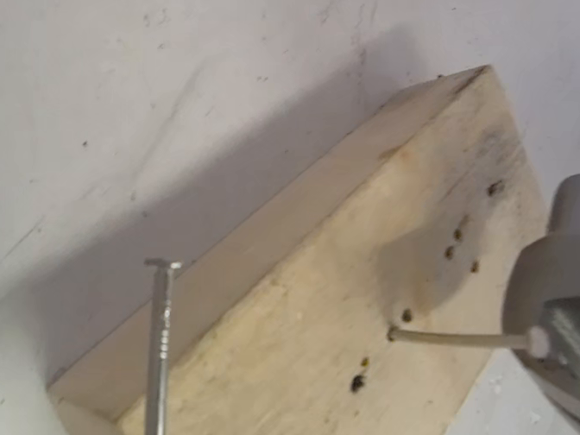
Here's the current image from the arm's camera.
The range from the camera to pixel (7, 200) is 0.146 m.
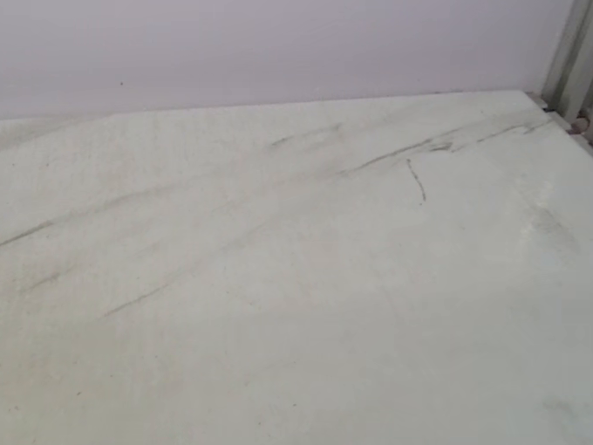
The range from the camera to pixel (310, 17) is 0.409 m.
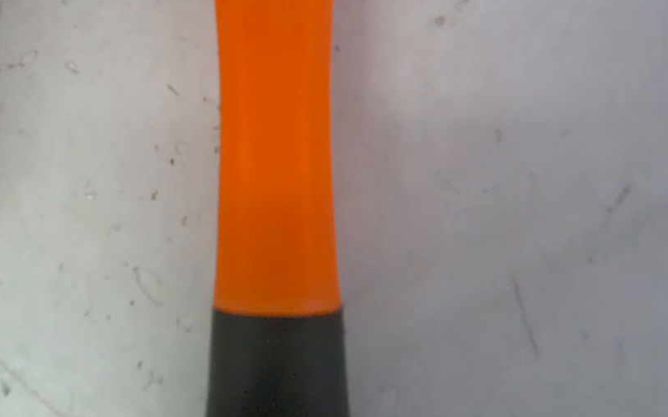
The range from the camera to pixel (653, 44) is 0.106 m.
